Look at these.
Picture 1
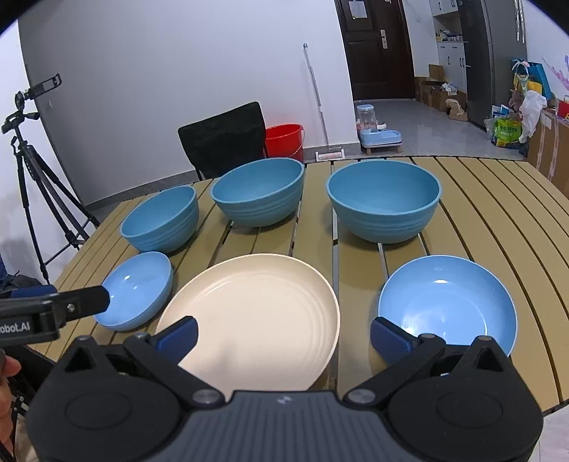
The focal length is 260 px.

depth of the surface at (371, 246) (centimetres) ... 33.0
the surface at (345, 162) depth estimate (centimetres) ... 53.4
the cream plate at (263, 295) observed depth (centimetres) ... 29.6
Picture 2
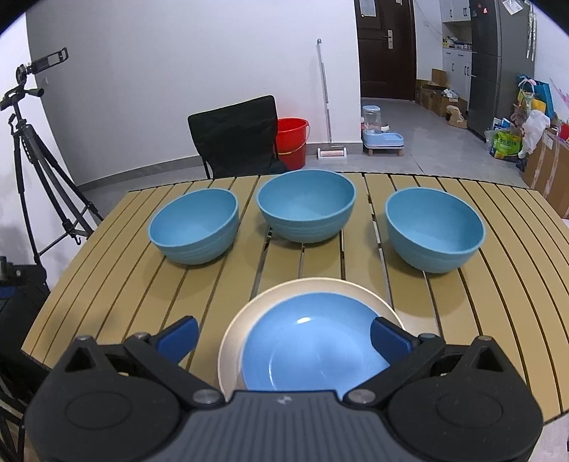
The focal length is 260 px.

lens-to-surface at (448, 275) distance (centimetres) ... 32.3
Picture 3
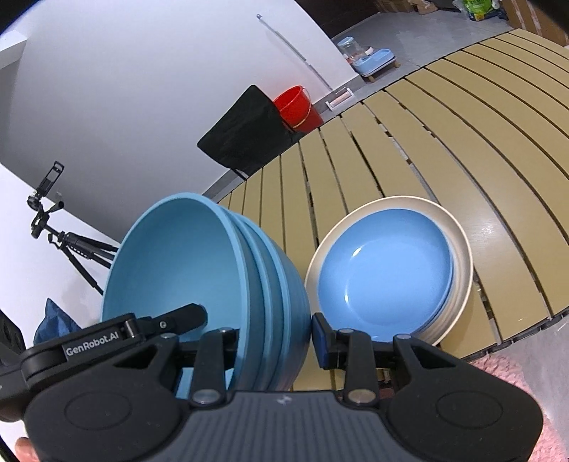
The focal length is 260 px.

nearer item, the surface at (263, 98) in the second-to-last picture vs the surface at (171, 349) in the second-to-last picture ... surface at (171, 349) in the second-to-last picture
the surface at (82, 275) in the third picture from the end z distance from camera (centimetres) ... 44.9
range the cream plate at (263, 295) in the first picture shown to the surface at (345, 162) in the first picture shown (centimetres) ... 37.6
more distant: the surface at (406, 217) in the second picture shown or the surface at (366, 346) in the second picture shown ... surface at (406, 217) in the second picture shown
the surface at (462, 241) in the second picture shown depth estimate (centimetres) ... 32.9
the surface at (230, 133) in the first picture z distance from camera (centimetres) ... 100.0
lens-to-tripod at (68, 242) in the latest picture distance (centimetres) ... 67.7
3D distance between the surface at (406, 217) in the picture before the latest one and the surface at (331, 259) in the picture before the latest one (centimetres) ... 13.6
